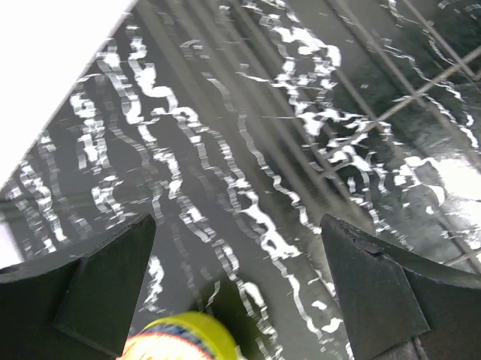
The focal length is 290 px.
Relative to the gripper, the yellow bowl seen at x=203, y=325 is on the left.
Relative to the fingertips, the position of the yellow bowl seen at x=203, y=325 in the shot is lower.
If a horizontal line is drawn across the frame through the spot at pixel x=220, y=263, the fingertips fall above it.
